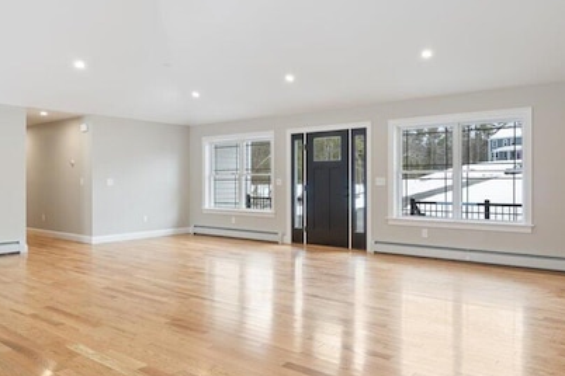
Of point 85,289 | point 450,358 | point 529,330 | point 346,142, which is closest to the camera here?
point 450,358

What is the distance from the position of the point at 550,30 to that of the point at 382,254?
3.83 metres

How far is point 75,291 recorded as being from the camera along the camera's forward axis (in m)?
4.76

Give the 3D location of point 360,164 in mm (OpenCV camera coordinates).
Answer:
(1309, -389, 7456)

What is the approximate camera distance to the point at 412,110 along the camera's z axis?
689 cm

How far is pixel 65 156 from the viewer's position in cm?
909

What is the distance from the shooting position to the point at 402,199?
23.4 feet

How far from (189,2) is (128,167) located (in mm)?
4550

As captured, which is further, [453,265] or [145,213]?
[145,213]

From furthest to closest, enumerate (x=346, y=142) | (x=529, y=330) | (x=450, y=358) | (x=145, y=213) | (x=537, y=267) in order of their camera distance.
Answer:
(x=145, y=213) → (x=346, y=142) → (x=537, y=267) → (x=529, y=330) → (x=450, y=358)

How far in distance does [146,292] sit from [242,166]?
16.1ft

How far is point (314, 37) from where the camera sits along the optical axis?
5.60 metres

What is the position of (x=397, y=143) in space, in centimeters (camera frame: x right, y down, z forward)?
(184, -71, 712)

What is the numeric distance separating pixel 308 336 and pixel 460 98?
4588 mm

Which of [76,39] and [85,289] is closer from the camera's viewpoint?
[85,289]

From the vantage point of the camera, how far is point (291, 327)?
352cm

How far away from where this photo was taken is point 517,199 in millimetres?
6087

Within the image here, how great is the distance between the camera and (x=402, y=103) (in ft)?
22.9

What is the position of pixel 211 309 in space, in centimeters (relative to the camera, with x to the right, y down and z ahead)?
(-64, 109, 403)

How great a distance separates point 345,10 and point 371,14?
301 millimetres

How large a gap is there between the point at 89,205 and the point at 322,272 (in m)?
5.05

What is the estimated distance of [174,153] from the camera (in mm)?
9811

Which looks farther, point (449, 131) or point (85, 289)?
point (449, 131)
